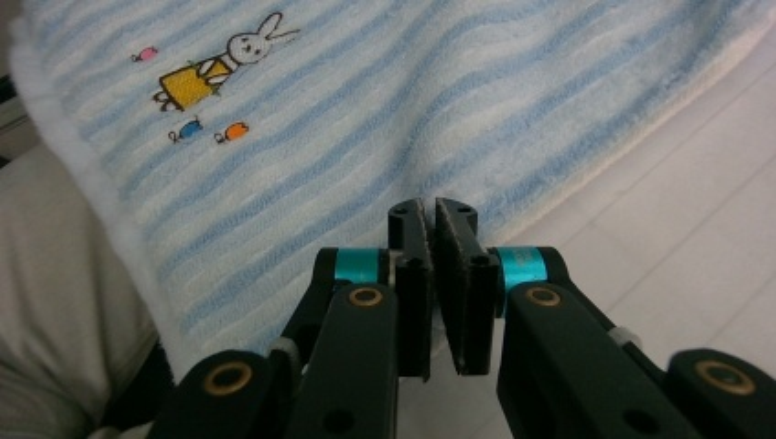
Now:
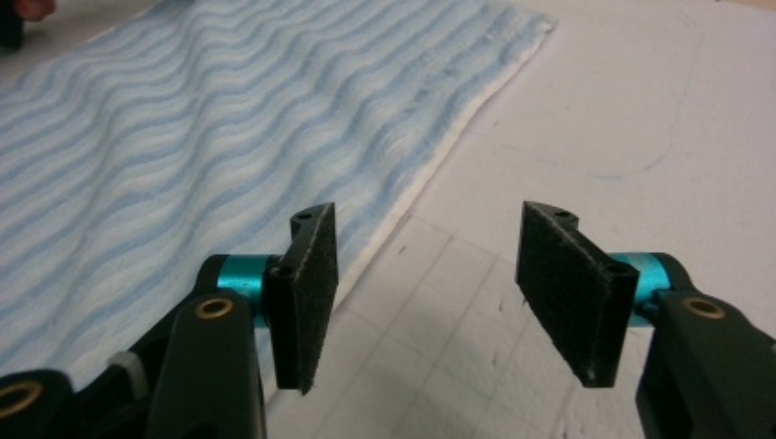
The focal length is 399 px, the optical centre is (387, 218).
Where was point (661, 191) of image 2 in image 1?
out of view
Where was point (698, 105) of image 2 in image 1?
out of view
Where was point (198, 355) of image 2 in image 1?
on the gripper
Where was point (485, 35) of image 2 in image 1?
out of view
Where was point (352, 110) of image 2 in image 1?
out of view
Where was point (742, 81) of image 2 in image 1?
out of view
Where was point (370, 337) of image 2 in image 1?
out of view
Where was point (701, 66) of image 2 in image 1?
out of view
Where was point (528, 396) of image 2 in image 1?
out of view
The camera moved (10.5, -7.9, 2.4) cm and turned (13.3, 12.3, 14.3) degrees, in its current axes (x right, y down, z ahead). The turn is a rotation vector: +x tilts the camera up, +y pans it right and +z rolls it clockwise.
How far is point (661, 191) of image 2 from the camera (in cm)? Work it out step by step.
Same point in image 1: out of view, so can't triangulate
Depth ≈ 16.8 cm
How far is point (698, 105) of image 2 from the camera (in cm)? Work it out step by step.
Same point in image 1: out of view, so can't triangulate
Depth ≈ 19.9 cm
